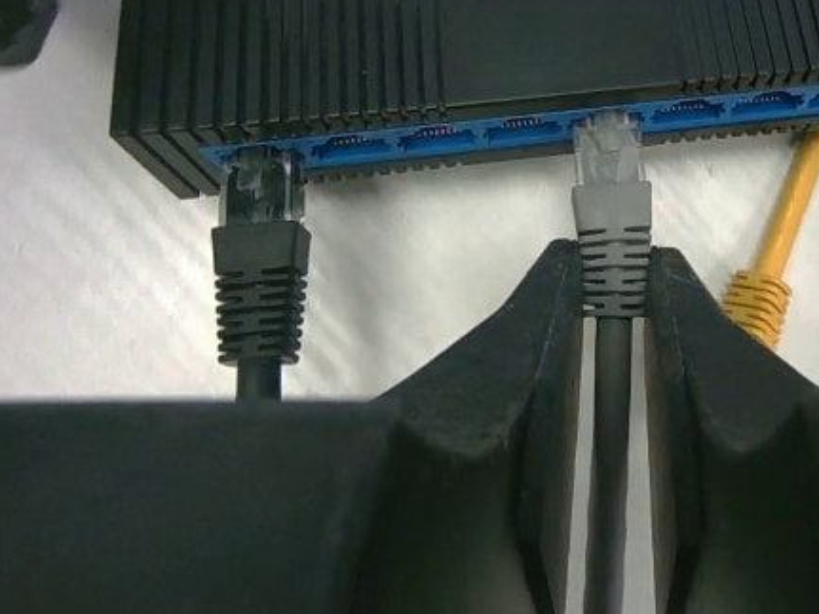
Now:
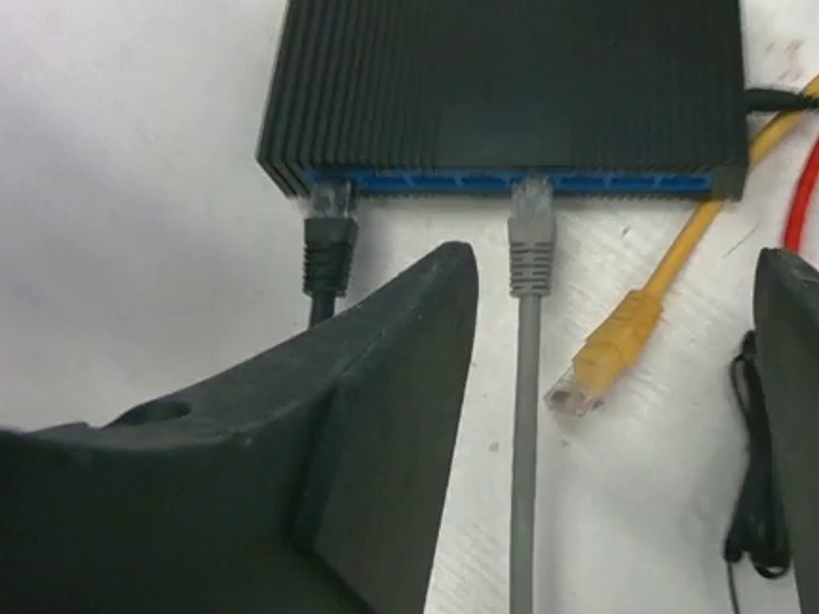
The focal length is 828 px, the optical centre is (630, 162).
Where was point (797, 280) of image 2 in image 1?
on the gripper
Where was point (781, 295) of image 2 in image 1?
on the gripper
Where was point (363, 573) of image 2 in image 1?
on the gripper
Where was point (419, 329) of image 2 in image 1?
on the gripper
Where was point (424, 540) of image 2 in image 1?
on the gripper
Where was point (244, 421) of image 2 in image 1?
on the gripper
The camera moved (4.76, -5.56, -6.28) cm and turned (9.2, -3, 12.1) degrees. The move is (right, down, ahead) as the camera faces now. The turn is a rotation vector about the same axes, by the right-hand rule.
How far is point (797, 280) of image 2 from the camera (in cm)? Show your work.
Same point in image 1: it moves with the camera, so can't triangulate
Estimated depth ≈ 12.0 cm
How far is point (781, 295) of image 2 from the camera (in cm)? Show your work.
Same point in image 1: it moves with the camera, so can't triangulate
Estimated depth ≈ 12.0 cm
